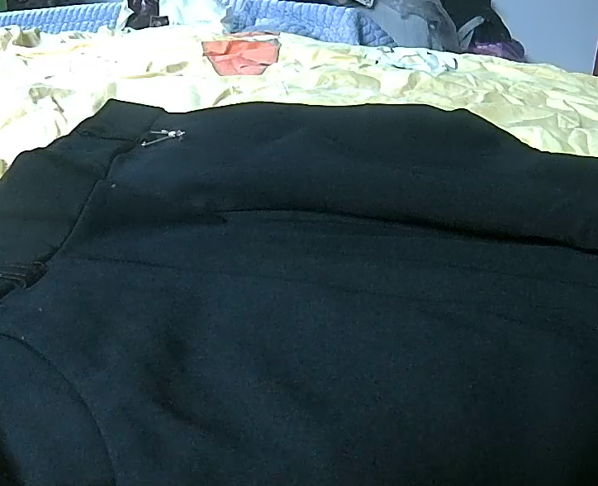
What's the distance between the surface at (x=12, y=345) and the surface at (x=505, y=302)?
176 millimeters.
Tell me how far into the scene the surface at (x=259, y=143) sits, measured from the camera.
328 millimeters.
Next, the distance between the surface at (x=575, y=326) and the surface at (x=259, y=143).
188 millimeters.
